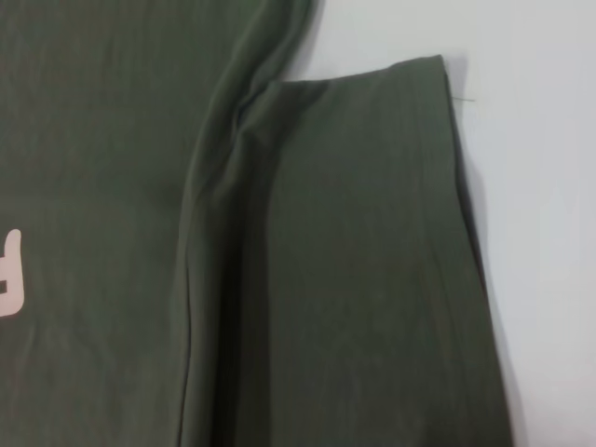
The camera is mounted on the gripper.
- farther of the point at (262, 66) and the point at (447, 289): the point at (262, 66)
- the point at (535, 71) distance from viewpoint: 21.5 centimetres
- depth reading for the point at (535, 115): 21.1 centimetres
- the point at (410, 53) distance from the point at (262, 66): 6.8 centimetres
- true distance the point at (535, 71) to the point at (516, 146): 3.0 centimetres
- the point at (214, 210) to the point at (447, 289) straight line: 10.2 centimetres
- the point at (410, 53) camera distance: 23.9 centimetres
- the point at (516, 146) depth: 21.2 centimetres
